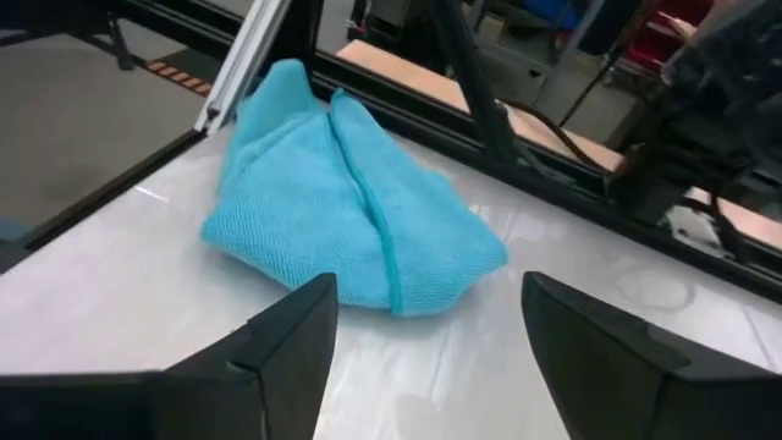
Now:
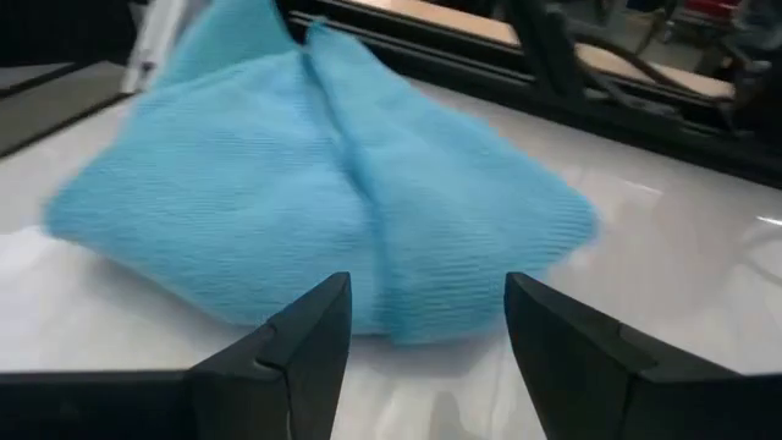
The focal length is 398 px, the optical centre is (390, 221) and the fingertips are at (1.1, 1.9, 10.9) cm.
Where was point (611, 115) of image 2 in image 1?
[532, 179]
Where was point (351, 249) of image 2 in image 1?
[370, 260]
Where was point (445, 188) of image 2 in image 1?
[424, 229]
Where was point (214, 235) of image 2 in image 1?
[298, 248]
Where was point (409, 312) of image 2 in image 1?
[403, 298]
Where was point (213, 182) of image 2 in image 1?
[293, 216]
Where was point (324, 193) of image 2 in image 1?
[354, 226]
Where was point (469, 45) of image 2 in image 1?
[439, 113]
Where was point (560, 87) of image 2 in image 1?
[500, 155]
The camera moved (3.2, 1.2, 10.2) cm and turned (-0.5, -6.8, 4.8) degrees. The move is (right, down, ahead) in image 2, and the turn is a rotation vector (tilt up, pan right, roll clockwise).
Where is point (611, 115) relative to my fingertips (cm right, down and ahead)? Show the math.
Match in image 1: (532, 179)
Lens distortion: small
Corrected for the turn = (532, 179) rotated by (0.5, 6.8, -4.8) degrees = (584, 159)
Shift in y = 159 - 115 = 44 px
Pixels from centre = 159 - 221 = -62 px
Depth = (focal length * move down - pixels from centre * move ahead) / shift = (398 * 1.2 - (-62) * 10.2) / 44 = (477.6 - (-632.4)) / 44 = 1110 / 44 = 25.2 cm
Right of the camera: about 14.2 cm
Down from the camera: about -6.8 cm
Offset = (right, down, depth) - fingertips = (14.2, -6.8, 25.2) - (1.1, 1.9, 10.9) = (13.1, -8.7, 14.3) cm
If I closed now, would that point be between the fingertips? no
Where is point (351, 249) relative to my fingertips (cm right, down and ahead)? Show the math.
Match in image 1: (370, 260)
Lens distortion: small
Corrected for the turn = (370, 260) rotated by (0.5, 6.8, -4.8) degrees = (420, 256)
Shift in x = 420 - 351 = 69 px
Pixels from centre = 420 - 390 = 30 px
Depth = (focal length * move right - pixels from centre * move ahead) / shift = (398 * 3.2 - 30 * 10.2) / 69 = (1273.6 - 306) / 69 = 967.6 / 69 = 14.0 cm
Right of the camera = (x - centre x) * depth / focal length = (351 - 390) * 14.0 / 398 = -1.4 cm
Down from the camera = (y - centre y) * depth / focal length = (249 - 221) * 14.0 / 398 = 1.0 cm
Offset = (right, down, depth) - fingertips = (-1.4, 1.0, 14.0) - (1.1, 1.9, 10.9) = (-2.5, -0.9, 3.1) cm
If I closed now, would that point be between the fingertips? no
